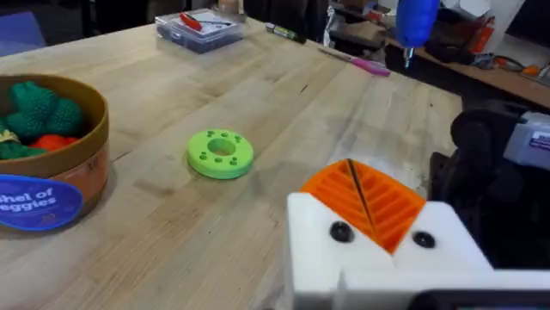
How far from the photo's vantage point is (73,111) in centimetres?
30.9

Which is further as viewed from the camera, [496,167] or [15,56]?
[15,56]

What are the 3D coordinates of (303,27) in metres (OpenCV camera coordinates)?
(0.194, -0.814, 1.948)

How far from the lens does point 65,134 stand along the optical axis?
1.016 ft

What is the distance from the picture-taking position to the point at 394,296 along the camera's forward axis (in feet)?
0.280

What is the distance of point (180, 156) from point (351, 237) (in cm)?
34.4

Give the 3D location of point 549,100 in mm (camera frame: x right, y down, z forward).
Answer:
(1270, -265, 1434)

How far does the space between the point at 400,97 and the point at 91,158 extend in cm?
68.5

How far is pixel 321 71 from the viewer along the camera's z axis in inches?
30.77

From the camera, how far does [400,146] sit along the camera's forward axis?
22.47 inches

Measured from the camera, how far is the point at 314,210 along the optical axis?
4.88 inches

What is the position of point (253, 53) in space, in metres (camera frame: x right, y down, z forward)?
(-0.046, -0.258, 0.775)

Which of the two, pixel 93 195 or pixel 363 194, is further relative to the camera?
pixel 93 195

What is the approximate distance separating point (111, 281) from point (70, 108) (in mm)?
170

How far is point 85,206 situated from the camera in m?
0.303

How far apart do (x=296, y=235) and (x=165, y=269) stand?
22.3 cm

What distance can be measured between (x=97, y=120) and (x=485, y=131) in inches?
16.61

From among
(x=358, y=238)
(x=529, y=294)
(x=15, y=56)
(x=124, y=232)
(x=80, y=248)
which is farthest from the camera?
(x=15, y=56)

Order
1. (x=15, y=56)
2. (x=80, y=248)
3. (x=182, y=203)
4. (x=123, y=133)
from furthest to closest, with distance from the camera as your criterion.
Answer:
(x=15, y=56) > (x=123, y=133) > (x=182, y=203) > (x=80, y=248)

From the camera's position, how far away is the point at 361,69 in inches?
33.79

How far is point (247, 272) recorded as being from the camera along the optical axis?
0.307 metres

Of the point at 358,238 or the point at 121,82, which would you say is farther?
the point at 121,82
